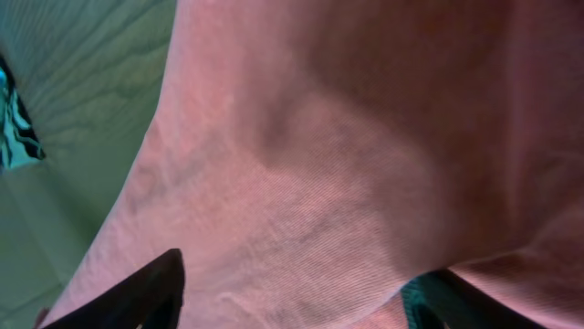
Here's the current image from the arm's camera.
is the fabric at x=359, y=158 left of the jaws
nope
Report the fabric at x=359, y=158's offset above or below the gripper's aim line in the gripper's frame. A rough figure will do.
up 31 millimetres
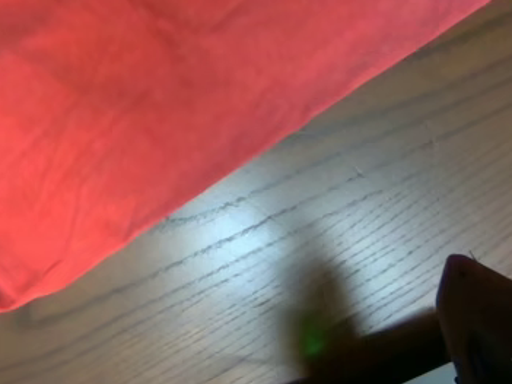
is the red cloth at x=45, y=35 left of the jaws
yep
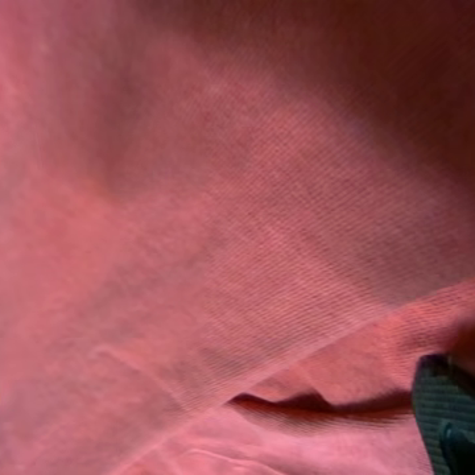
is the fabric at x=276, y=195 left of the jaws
nope
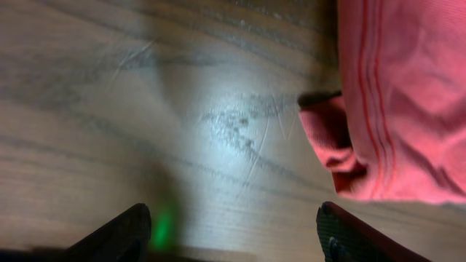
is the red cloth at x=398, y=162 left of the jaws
nope
